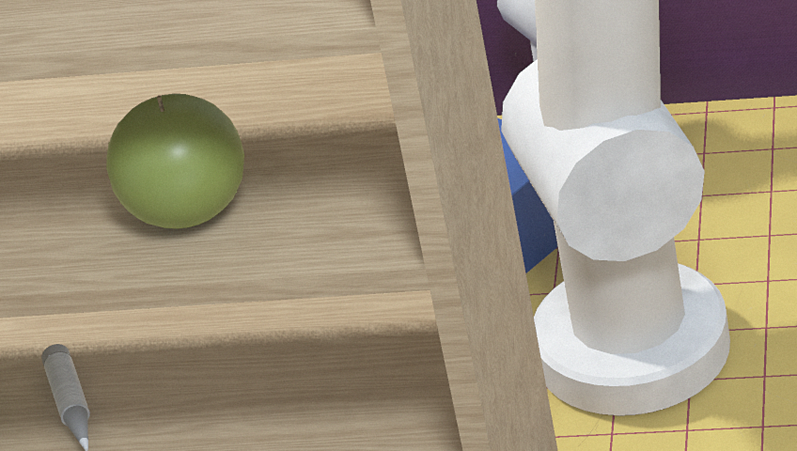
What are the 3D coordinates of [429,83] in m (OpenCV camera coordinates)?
(0.018, -0.080, 1.882)

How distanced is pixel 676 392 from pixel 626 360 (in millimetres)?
41

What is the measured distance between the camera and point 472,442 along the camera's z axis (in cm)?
200.4

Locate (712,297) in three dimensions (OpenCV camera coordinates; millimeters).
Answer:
(221, 51, 2362)

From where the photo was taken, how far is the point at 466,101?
2.008 meters

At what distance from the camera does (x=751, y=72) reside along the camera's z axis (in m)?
2.639

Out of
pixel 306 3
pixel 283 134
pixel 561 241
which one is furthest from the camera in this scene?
pixel 561 241

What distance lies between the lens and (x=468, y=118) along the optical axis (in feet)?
6.596

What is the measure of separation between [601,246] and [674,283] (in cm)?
9.9

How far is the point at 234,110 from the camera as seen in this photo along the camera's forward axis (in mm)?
2077

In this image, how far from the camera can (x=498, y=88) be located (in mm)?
2676

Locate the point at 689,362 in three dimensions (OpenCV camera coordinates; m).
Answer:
(0.200, 0.094, 2.315)

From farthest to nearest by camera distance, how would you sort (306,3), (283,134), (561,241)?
(561,241)
(283,134)
(306,3)

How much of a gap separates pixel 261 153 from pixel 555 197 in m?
0.258

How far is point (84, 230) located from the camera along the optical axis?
2.006 m

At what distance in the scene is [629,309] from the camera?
90.72 inches

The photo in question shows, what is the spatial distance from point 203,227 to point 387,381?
192 mm

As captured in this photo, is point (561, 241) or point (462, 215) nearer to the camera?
point (462, 215)

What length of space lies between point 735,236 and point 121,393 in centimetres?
53.9

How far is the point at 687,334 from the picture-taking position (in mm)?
2335

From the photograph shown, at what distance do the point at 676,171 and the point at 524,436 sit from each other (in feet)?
0.699

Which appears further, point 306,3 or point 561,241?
point 561,241
